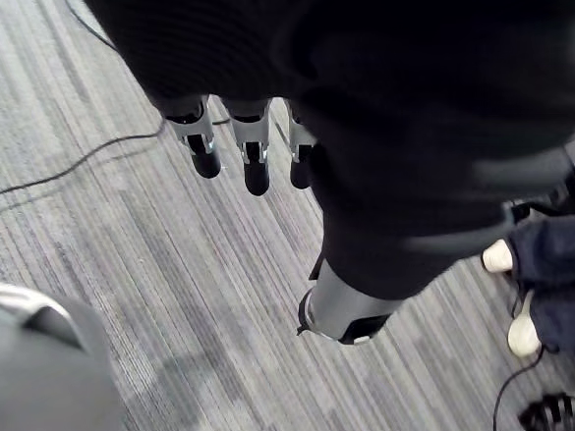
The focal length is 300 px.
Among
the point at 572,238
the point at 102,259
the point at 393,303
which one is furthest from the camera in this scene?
the point at 572,238

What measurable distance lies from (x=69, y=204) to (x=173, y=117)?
53.7 cm

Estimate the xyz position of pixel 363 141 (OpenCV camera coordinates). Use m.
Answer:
(0.017, -0.016, 0.066)

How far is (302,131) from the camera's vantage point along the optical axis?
133 millimetres

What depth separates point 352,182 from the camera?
0.077 meters

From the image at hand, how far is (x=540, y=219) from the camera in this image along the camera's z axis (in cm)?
95.2

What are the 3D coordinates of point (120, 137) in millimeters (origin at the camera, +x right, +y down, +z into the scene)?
(-327, -151, 596)

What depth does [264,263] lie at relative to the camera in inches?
25.78

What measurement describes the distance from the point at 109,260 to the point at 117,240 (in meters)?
0.039

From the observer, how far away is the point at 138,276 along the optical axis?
54.6 centimetres

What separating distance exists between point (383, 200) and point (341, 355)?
703 millimetres

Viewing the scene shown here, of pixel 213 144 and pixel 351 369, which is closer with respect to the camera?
pixel 213 144

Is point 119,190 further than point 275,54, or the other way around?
point 119,190

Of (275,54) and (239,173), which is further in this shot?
(239,173)

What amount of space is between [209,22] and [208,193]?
0.597 m

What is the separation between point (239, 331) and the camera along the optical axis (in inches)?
23.47

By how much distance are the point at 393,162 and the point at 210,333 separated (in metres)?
0.586

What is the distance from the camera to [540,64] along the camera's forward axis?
0.147ft

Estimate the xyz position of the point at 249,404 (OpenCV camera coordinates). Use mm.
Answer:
(-75, 372, 572)

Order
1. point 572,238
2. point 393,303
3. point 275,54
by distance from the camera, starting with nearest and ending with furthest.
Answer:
1. point 275,54
2. point 393,303
3. point 572,238

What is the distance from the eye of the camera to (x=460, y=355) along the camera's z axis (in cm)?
85.7

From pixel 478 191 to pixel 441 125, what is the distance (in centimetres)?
2.1

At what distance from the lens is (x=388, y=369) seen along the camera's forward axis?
2.422 feet
